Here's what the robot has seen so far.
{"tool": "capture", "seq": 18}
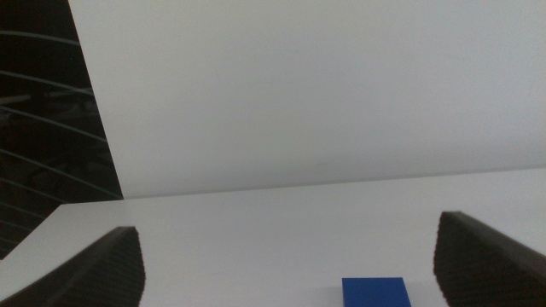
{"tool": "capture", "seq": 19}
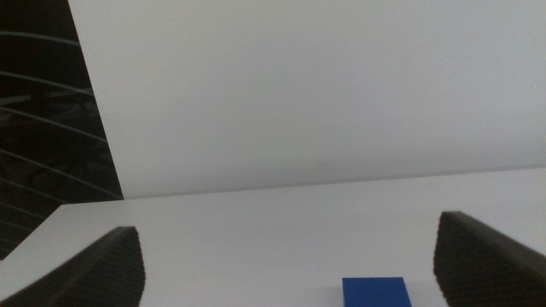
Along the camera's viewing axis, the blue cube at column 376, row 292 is 320 millimetres out.
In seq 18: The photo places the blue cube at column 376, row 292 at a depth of 320 millimetres.
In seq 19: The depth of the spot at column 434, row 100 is 606 millimetres.
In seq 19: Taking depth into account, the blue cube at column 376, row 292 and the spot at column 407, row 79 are 375 millimetres apart.
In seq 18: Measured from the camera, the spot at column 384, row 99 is 605 millimetres away.
